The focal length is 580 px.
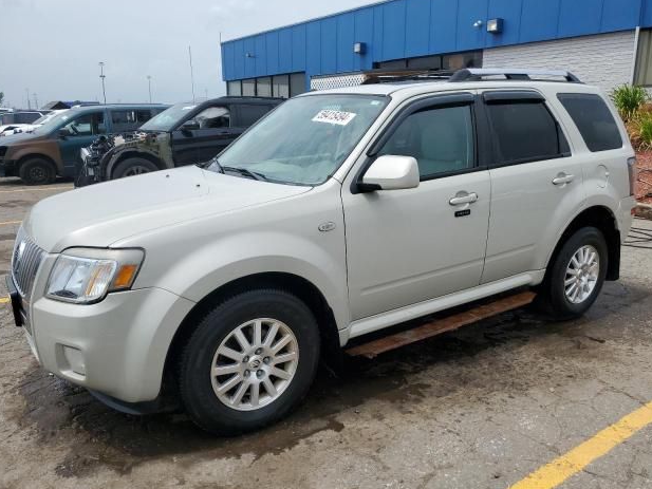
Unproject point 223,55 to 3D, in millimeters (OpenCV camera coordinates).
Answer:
(-6669, -12307, 37870)

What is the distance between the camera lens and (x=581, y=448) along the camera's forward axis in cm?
294

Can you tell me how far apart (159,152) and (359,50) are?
17.6m

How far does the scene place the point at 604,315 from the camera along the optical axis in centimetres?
486

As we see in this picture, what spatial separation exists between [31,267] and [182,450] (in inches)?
46.3

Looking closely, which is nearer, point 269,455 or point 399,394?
point 269,455

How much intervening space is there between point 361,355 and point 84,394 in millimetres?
1698

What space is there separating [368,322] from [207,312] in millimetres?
1028

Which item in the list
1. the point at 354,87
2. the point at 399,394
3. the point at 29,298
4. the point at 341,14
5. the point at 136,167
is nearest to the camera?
the point at 29,298

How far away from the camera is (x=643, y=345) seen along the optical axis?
422 centimetres

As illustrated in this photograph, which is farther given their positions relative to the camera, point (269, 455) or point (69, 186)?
point (69, 186)

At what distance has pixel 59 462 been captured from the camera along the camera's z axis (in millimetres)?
2846

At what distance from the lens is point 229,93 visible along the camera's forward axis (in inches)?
1518

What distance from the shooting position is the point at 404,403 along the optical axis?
3391mm

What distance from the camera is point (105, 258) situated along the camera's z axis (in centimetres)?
258

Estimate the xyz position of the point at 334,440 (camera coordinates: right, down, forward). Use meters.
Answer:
(0.04, 1.02, 3.01)

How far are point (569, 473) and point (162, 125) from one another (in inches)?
350

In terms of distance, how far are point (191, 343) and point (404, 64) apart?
75.9 ft

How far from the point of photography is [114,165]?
949 centimetres

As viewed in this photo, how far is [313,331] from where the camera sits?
314 centimetres

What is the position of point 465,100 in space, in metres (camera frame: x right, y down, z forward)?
(0.92, -0.94, 3.82)

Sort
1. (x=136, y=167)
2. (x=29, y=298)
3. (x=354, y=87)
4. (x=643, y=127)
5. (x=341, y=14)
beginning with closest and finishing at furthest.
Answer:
(x=29, y=298), (x=354, y=87), (x=136, y=167), (x=643, y=127), (x=341, y=14)

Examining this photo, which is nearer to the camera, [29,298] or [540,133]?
[29,298]
